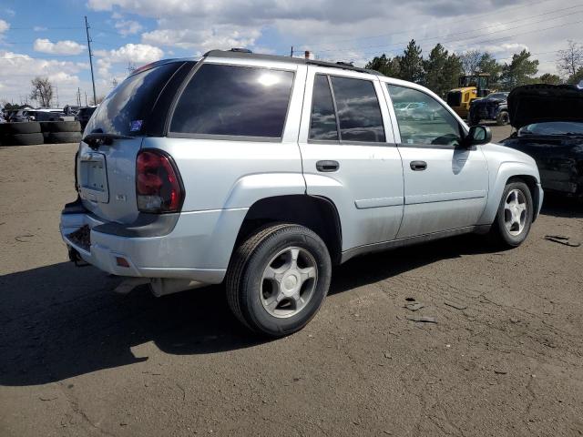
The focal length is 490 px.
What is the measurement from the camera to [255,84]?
3400mm

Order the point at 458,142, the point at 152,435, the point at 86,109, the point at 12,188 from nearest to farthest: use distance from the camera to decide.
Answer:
the point at 152,435
the point at 458,142
the point at 12,188
the point at 86,109

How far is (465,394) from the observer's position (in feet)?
9.13

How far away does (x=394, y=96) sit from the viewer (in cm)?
434

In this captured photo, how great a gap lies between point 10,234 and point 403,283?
524cm

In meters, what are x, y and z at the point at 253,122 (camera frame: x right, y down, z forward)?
(-0.26, -0.65, 3.31)

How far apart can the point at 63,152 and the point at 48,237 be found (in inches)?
429

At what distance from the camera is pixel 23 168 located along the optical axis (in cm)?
1287

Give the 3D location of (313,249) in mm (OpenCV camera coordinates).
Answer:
(161, 227, 3545)

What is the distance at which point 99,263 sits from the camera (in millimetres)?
3129

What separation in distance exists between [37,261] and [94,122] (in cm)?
237

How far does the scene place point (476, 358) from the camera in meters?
3.18

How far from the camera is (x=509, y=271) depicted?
4840 millimetres

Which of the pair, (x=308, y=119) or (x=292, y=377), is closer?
(x=292, y=377)

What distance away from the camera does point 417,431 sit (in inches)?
97.5

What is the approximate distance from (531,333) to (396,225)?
4.32 ft

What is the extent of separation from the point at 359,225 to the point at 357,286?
32.7 inches

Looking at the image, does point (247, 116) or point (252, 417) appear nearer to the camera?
point (252, 417)

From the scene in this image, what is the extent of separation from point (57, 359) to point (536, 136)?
783cm

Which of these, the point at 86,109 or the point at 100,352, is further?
the point at 86,109

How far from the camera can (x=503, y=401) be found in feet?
8.91

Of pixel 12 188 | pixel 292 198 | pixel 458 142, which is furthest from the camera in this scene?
pixel 12 188

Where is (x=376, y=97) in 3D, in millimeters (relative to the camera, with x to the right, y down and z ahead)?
(724, -1026, 4176)
